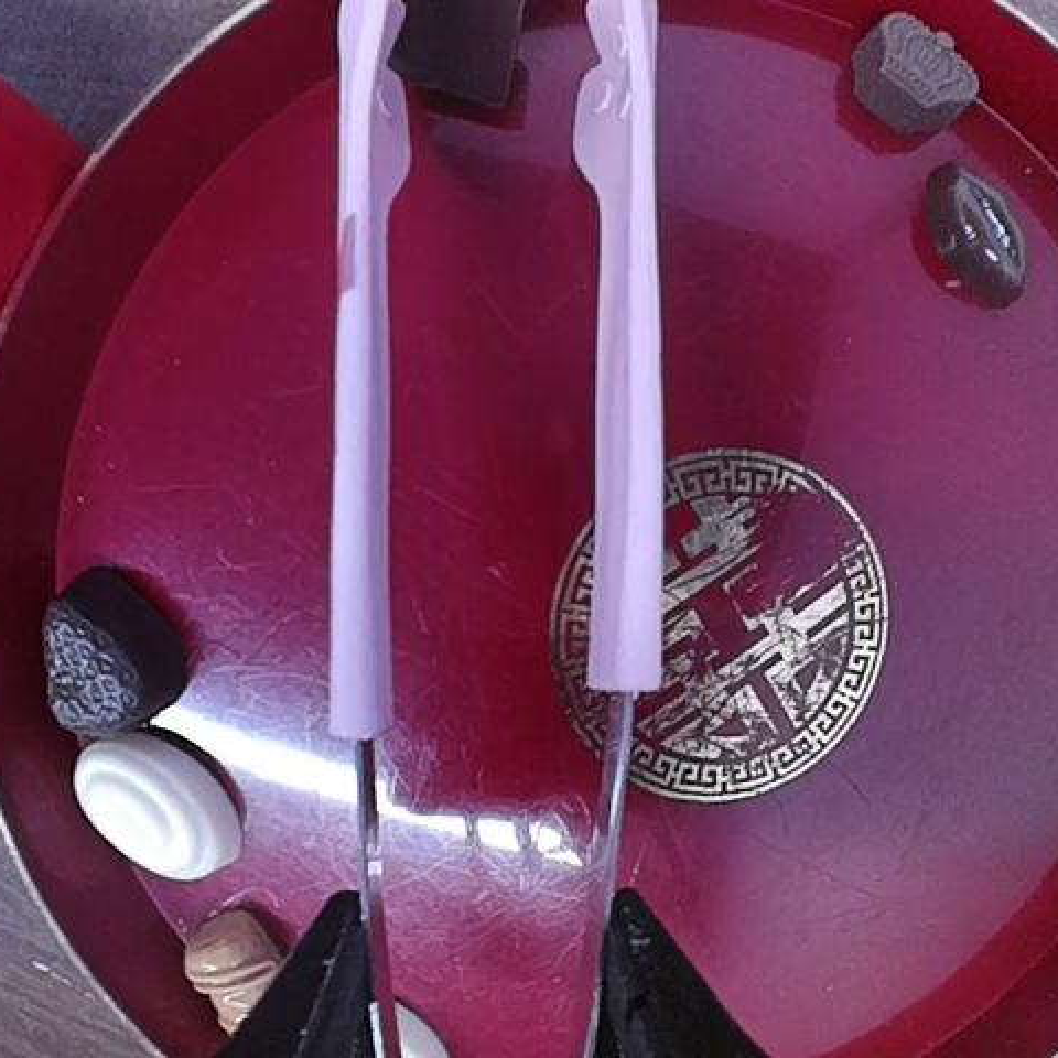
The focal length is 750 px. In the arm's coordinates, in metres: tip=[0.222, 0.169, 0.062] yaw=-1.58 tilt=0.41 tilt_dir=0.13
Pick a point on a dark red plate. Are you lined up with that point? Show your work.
Dark red plate: pixel (895, 832)
Where the gripper would land: (499, 798)
Error right in the picture ≈ 0.088 m
Error up in the picture ≈ -0.015 m
Picture right, in the arm's axes = (cos(yaw), sin(yaw)) = (cos(-1.58), sin(-1.58)) = (-0.009, -1.000)
Picture up, in the arm's axes = (-sin(yaw), cos(yaw)) = (1.000, -0.009)
Move = error right × picture right + error up × picture up = 0.088 × (-0.009, -1.000) + (-0.015) × (1.000, -0.009) = (-0.016, -0.088) m
New position = tip + move = (0.222, 0.169) + (-0.016, -0.088) = (0.206, 0.081) m
Length of the move = √((-0.016)² + (-0.088)²) = 0.089 m
Lined up (within 0.02 m)? 0.089 ≥ 0.02, so no
